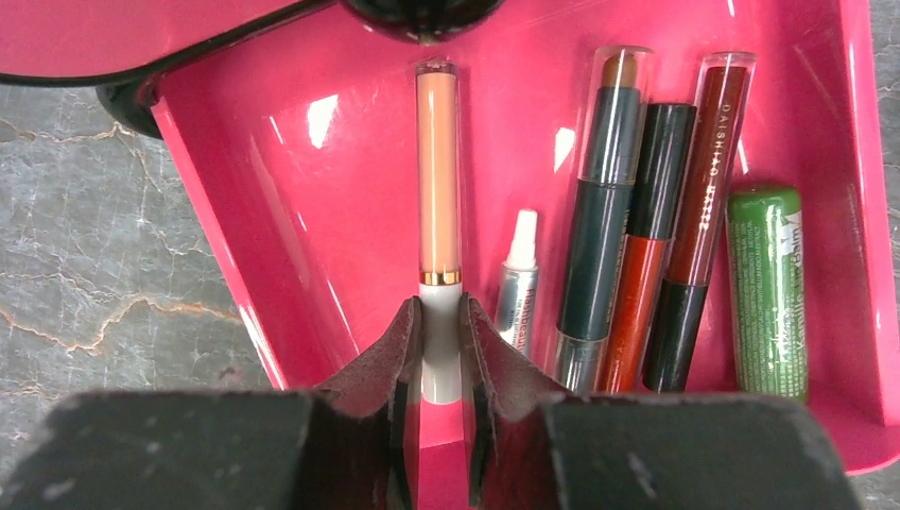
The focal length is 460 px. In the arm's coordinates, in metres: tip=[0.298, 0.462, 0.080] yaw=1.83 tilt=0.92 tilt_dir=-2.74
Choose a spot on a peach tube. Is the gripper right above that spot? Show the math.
Peach tube: pixel (438, 170)
Spot straight below the gripper: (442, 308)
Error right in the image ~ 0.002 m
Error up in the image ~ 0.042 m
Image right, in the arm's axes = (cos(yaw), sin(yaw)) = (cos(1.83), sin(1.83)) = (-0.256, 0.967)
Image up, in the arm's axes = (-sin(yaw), cos(yaw)) = (-0.967, -0.256)
Move = error right * image right + error up * image up = 0.002 * (-0.256, 0.967) + 0.042 * (-0.967, -0.256) = (-0.041, -0.009) m
Goal = tip + move = (0.298, 0.462) + (-0.041, -0.009) = (0.257, 0.453) m
Length of the move = sqrt((-0.041)**2 + (-0.009)**2) = 0.042 m
Lined up (within 0.02 m)? 0.042 >= 0.02, so no
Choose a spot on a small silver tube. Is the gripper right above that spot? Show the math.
Small silver tube: pixel (518, 278)
Spot straight below the gripper: (442, 308)
Error right in the image ~ 0.024 m
Error up in the image ~ 0.009 m
Image right, in the arm's axes = (cos(yaw), sin(yaw)) = (cos(1.83), sin(1.83)) = (-0.256, 0.967)
Image up, in the arm's axes = (-sin(yaw), cos(yaw)) = (-0.967, -0.256)
Move = error right * image right + error up * image up = 0.024 * (-0.256, 0.967) + 0.009 * (-0.967, -0.256) = (-0.015, 0.021) m
Goal = tip + move = (0.298, 0.462) + (-0.015, 0.021) = (0.283, 0.483) m
Length of the move = sqrt((-0.015)**2 + 0.021**2) = 0.026 m
Lined up (within 0.02 m)? 0.026 >= 0.02, so no
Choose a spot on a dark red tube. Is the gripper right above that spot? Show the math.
Dark red tube: pixel (706, 181)
Spot straight below the gripper: (442, 308)
Error right in the image ~ 0.078 m
Error up in the image ~ 0.037 m
Image right, in the arm's axes = (cos(yaw), sin(yaw)) = (cos(1.83), sin(1.83)) = (-0.256, 0.967)
Image up, in the arm's axes = (-sin(yaw), cos(yaw)) = (-0.967, -0.256)
Move = error right * image right + error up * image up = 0.078 * (-0.256, 0.967) + 0.037 * (-0.967, -0.256) = (-0.056, 0.066) m
Goal = tip + move = (0.298, 0.462) + (-0.056, 0.066) = (0.242, 0.528) m
Length of the move = sqrt((-0.056)**2 + 0.066**2) = 0.087 m
Lined up (within 0.02 m)? 0.087 >= 0.02, so no
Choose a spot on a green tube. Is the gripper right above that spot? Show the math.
Green tube: pixel (767, 287)
Spot straight below the gripper: (442, 308)
Error right in the image ~ 0.096 m
Error up in the image ~ 0.008 m
Image right, in the arm's axes = (cos(yaw), sin(yaw)) = (cos(1.83), sin(1.83)) = (-0.256, 0.967)
Image up, in the arm's axes = (-sin(yaw), cos(yaw)) = (-0.967, -0.256)
Move = error right * image right + error up * image up = 0.096 * (-0.256, 0.967) + 0.008 * (-0.967, -0.256) = (-0.032, 0.091) m
Goal = tip + move = (0.298, 0.462) + (-0.032, 0.091) = (0.266, 0.553) m
Length of the move = sqrt((-0.032)**2 + 0.091**2) = 0.096 m
Lined up (within 0.02 m)? 0.096 >= 0.02, so no
